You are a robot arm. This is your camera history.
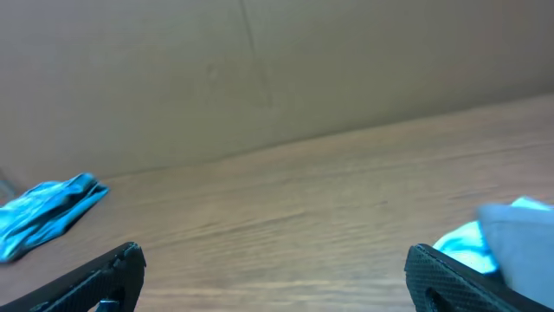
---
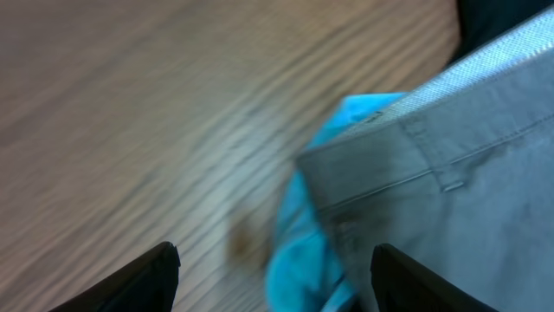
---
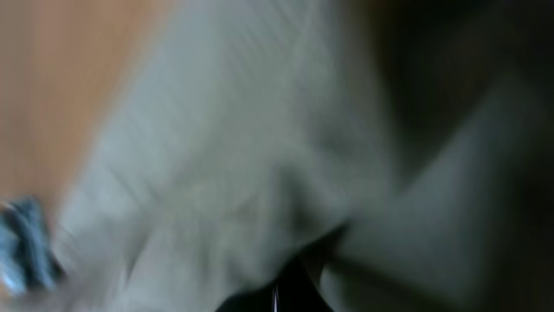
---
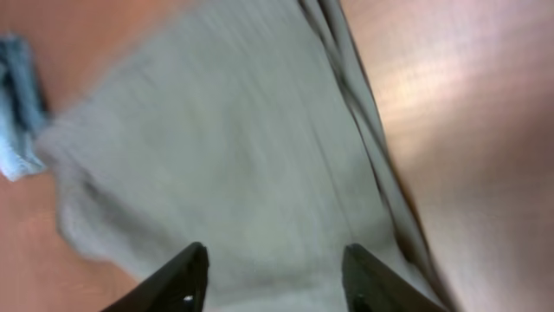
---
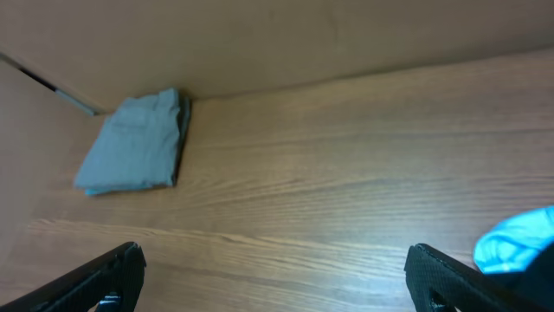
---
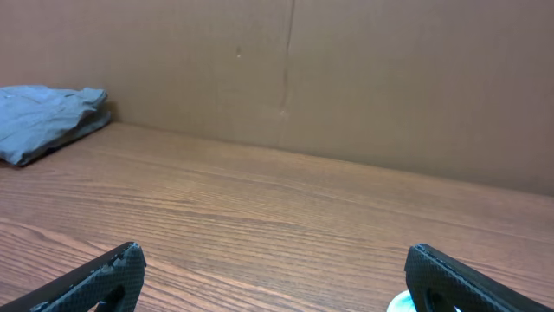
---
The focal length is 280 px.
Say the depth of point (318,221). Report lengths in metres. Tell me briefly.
About 0.422 m from the camera.

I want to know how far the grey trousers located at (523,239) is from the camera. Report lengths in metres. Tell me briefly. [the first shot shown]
Around 0.236 m.

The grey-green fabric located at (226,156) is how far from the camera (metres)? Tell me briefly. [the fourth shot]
Close to 0.254 m.

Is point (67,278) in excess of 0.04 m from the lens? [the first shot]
yes

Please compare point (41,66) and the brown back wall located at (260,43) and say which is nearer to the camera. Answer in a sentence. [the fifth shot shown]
It looks like the brown back wall located at (260,43) is nearer.

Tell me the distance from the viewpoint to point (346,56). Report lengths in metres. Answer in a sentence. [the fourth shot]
The camera is 0.176 m from point (346,56).

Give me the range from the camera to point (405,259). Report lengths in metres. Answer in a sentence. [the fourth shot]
It's 0.186 m away.

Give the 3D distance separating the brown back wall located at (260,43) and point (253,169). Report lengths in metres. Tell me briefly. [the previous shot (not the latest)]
Around 0.270 m, point to point.

